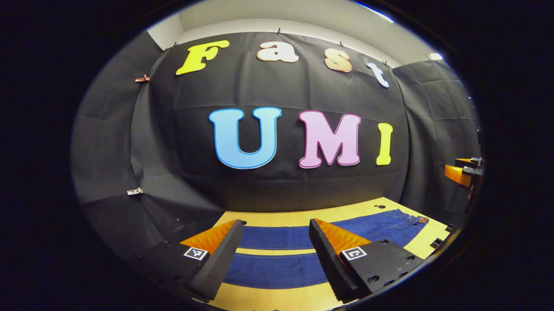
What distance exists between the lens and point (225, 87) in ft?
1.914

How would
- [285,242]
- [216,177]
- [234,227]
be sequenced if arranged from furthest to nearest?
1. [216,177]
2. [285,242]
3. [234,227]

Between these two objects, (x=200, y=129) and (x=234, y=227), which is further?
(x=200, y=129)

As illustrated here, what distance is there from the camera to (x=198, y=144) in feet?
2.075

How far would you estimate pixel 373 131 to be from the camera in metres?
0.689

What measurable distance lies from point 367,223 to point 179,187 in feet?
3.531

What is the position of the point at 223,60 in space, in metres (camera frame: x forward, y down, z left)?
(0.545, -0.623, 0.297)

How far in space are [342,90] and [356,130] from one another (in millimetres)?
274

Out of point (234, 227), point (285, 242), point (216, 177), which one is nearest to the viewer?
point (234, 227)

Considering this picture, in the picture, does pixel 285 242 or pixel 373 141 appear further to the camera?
pixel 373 141

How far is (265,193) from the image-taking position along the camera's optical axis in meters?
0.716

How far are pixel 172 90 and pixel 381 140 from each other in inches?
52.51

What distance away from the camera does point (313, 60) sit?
0.590 metres

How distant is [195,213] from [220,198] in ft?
0.721

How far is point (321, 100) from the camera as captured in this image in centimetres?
63.4

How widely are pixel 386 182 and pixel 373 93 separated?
71.7 cm

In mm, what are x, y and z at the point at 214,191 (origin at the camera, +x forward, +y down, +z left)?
(693, 206, 344)

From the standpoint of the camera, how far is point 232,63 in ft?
1.817

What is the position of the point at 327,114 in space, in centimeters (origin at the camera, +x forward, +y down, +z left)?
(65.3, -26.2, -26.7)

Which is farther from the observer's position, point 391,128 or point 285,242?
point 391,128

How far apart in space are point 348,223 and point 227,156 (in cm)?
73.7

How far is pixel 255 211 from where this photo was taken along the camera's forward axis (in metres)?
0.740

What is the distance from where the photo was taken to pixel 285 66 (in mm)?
591
